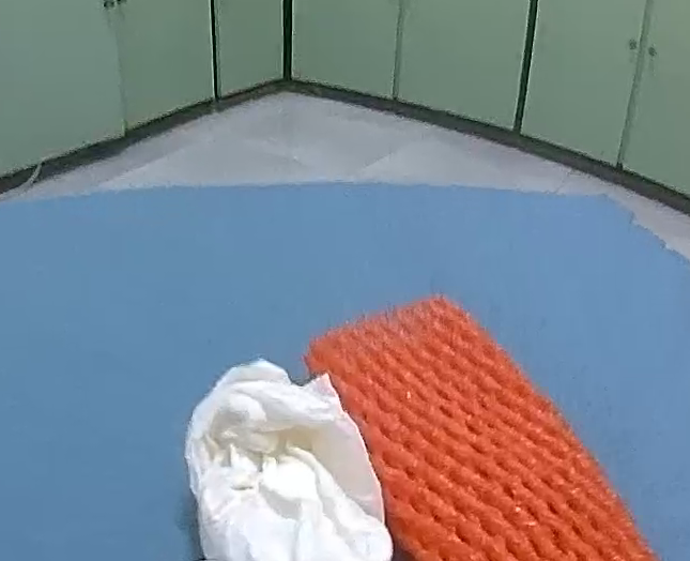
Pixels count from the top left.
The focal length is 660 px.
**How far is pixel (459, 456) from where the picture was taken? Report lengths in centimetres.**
I'd say 17.8 centimetres.

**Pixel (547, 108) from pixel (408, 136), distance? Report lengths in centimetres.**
Around 48.4 centimetres, point to point.

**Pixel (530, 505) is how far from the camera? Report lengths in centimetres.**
Close to 16.6 centimetres.

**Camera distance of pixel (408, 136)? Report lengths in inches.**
85.6 inches or so.

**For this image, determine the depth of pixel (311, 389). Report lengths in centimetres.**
16.9 centimetres, roughly.

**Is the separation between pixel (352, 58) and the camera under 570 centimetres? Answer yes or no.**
Yes

